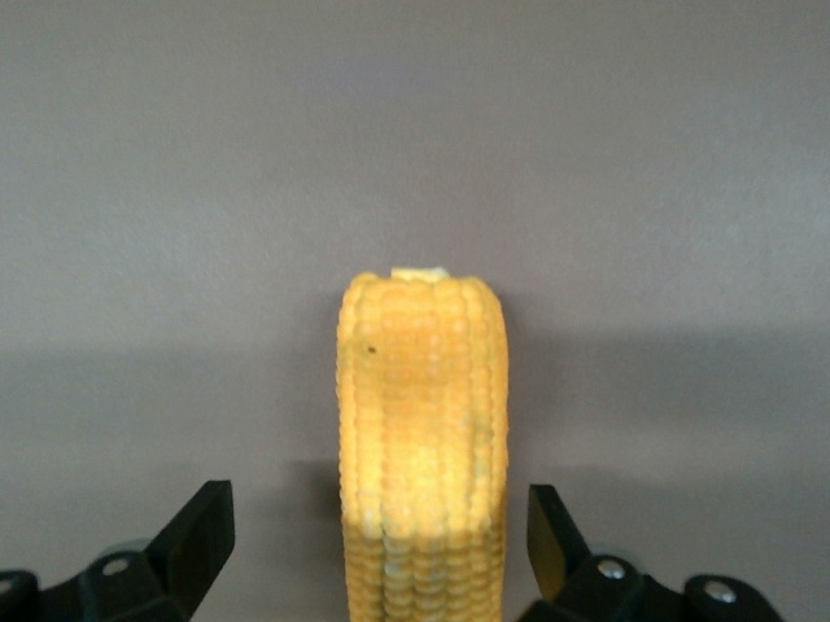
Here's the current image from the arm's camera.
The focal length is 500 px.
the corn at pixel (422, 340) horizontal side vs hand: right
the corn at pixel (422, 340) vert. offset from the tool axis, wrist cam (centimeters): up by 5.7
